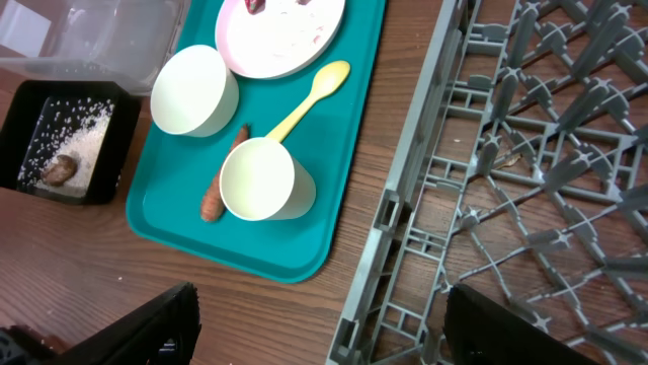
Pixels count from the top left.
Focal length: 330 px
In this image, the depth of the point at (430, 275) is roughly 301 millimetres.
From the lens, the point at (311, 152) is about 376 millimetres away.
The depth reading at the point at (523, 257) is 279 millimetres.
